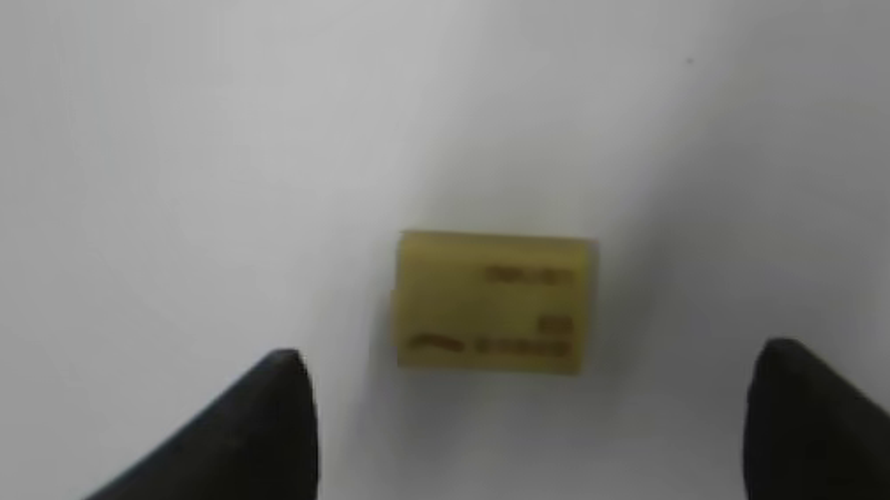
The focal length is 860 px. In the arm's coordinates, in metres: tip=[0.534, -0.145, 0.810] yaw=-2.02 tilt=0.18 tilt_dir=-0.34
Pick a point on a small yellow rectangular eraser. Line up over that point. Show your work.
Small yellow rectangular eraser: at (493, 301)
Spot straight below the gripper: (533, 349)
Offset right in the image ≈ -0.006 m
Offset up in the image ≈ 0.008 m
Image right, in the arm's axes = (cos(yaw), sin(yaw)) = (cos(-2.02), sin(-2.02)) = (-0.434, -0.901)
Image up, in the arm's axes = (-sin(yaw), cos(yaw)) = (0.901, -0.434)
Move = offset right × image right + offset up × image up = -0.006 × (-0.434, -0.901) + 0.008 × (0.901, -0.434) = (0.010, 0.002) m
Goal = tip + move = (0.534, -0.145) + (0.010, 0.002) = (0.544, -0.143) m
Distance to move = √(0.010² + 0.002²) = 0.010 m
Already lined up (within 0.02 m)? 0.010 < 0.02, so yes
